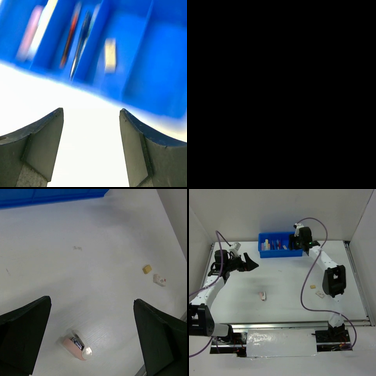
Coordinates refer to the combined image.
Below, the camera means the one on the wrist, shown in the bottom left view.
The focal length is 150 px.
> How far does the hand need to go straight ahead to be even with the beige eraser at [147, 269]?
The approach-axis offset between the TCP and the beige eraser at [147, 269] is 29.6 cm.
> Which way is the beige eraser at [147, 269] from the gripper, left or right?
The lateral correction needed for the beige eraser at [147, 269] is to the right.
